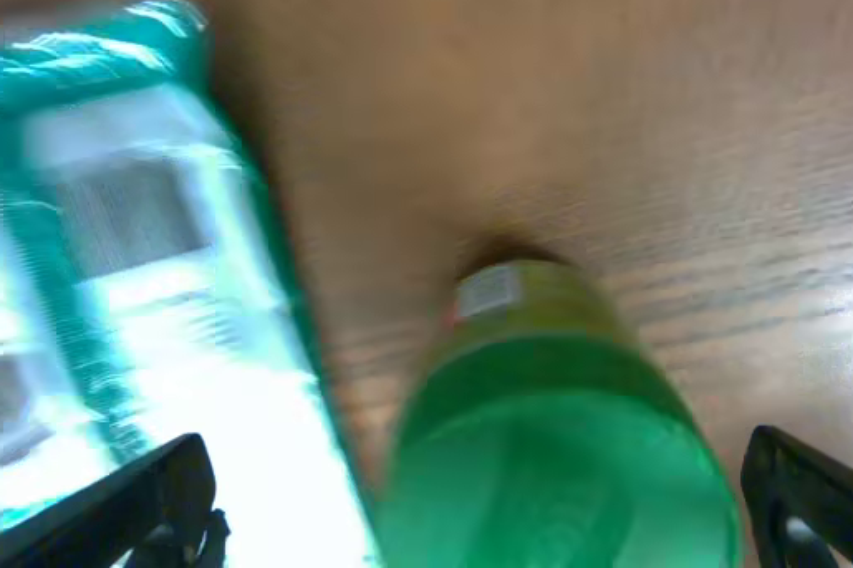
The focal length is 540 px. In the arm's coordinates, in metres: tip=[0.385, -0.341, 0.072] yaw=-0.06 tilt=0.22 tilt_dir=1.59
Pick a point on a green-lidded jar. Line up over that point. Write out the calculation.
Green-lidded jar: at (555, 436)
Spot straight below the gripper: (475, 461)
Offset right in the picture ≈ 0.013 m
Offset up in the picture ≈ 0.008 m
Picture right, in the arm's axes = (cos(yaw), sin(yaw)) = (cos(-0.06), sin(-0.06)) = (0.998, -0.060)
Picture up, in the arm's axes = (-sin(yaw), cos(yaw)) = (0.060, 0.998)
Move = offset right · picture right + offset up · picture up = 0.013 · (0.998, -0.060) + 0.008 · (0.060, 0.998) = (0.013, 0.007) m
Goal = tip + move = (0.385, -0.341) + (0.013, 0.007) = (0.398, -0.334) m
Length of the move = √(0.013² + 0.007²) = 0.015 m
Already lined up (within 0.02 m)? 0.015 < 0.02, so yes
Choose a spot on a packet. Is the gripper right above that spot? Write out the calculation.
Packet: at (101, 270)
Spot straight below the gripper: (475, 461)
Offset right in the picture ≈ -0.110 m
Offset up in the picture ≈ 0.018 m
Picture right, in the arm's axes = (cos(yaw), sin(yaw)) = (cos(-0.06), sin(-0.06)) = (0.998, -0.060)
Picture up, in the arm's axes = (-sin(yaw), cos(yaw)) = (0.060, 0.998)
Move = offset right · picture right + offset up · picture up = -0.110 · (0.998, -0.060) + 0.018 · (0.060, 0.998) = (-0.109, 0.025) m
Goal = tip + move = (0.385, -0.341) + (-0.109, 0.025) = (0.276, -0.316) m
Length of the move = √((-0.109)² + 0.025²) = 0.112 m
Lined up (within 0.02 m)? 0.112 ≥ 0.02, so no
